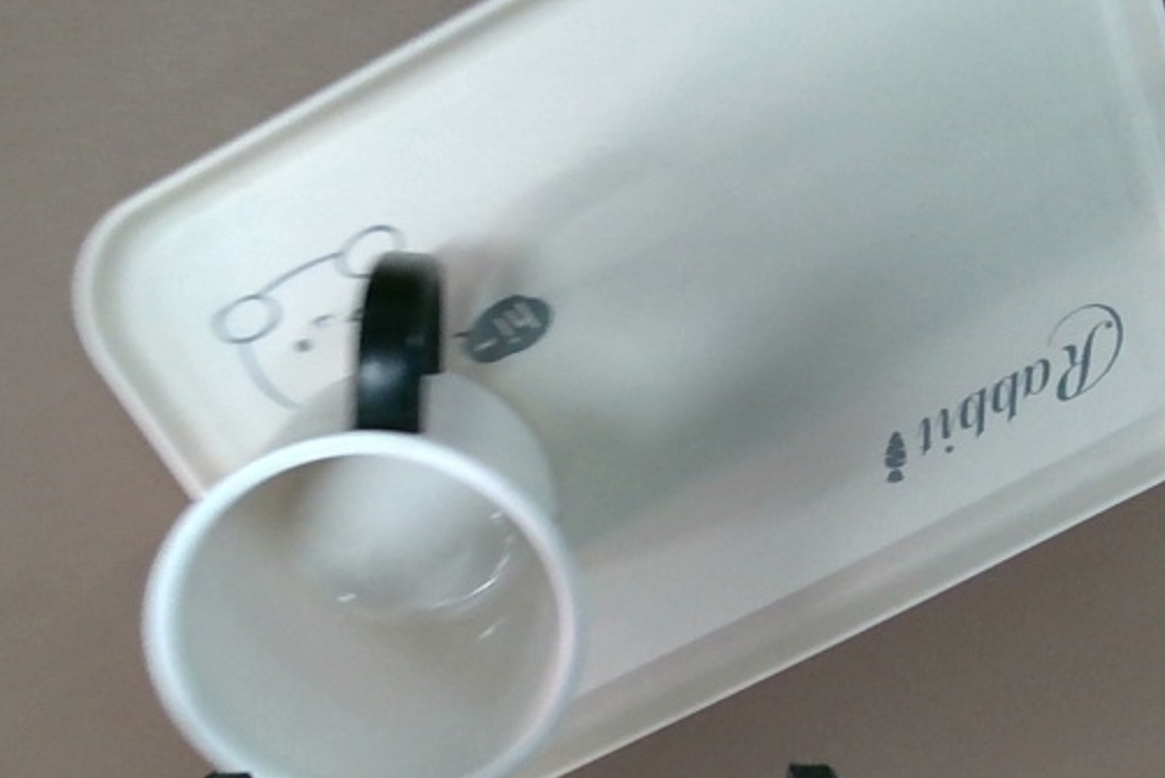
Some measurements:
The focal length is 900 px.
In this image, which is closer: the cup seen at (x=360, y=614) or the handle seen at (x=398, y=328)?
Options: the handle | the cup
the handle
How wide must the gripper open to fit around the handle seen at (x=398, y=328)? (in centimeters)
1.8 cm
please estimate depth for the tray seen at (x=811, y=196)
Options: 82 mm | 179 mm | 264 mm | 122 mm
264 mm
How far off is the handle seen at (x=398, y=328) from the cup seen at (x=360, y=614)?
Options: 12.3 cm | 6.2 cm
12.3 cm
